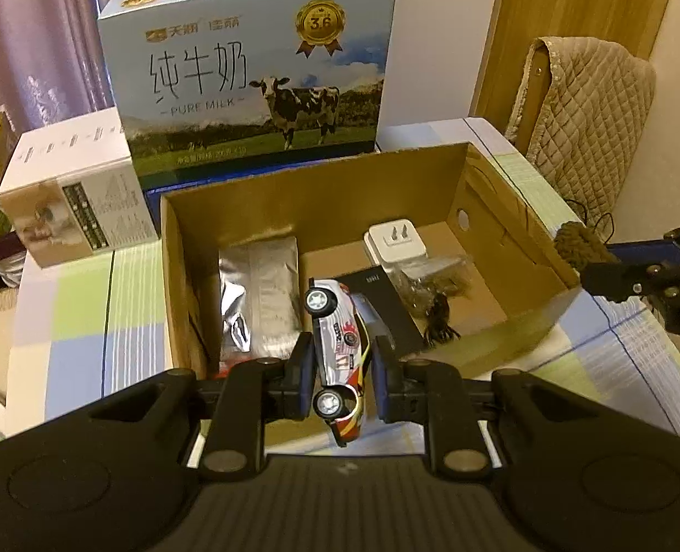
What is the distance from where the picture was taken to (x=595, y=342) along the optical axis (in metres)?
0.42

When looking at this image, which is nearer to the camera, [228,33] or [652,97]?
[228,33]

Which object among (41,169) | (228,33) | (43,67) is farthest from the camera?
(43,67)

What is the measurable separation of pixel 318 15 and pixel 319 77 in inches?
2.57

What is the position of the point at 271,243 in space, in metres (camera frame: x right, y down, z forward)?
(-0.072, -0.034, 0.427)

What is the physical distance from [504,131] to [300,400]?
2.585 ft

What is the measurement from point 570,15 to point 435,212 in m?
0.50

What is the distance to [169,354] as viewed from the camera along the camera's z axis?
1.297ft

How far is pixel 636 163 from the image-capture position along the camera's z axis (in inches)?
32.26

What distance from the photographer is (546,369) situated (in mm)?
402

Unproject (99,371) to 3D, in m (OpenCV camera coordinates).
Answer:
(-0.252, 0.104, 0.373)

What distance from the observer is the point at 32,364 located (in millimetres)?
362

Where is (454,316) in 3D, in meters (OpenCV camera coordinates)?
(0.126, 0.046, 0.440)

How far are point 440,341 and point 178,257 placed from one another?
25.5 centimetres

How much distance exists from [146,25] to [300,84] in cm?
16.1

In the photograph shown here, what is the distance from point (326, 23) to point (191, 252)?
0.27m

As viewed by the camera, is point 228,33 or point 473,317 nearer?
point 228,33

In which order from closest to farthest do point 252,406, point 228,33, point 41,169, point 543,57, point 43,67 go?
point 252,406 → point 228,33 → point 41,169 → point 543,57 → point 43,67

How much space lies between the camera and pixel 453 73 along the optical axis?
722 mm

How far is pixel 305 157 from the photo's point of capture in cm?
44.0

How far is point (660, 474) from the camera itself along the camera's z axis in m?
0.05

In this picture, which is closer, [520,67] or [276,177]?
[276,177]

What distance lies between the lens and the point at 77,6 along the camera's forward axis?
0.90 m
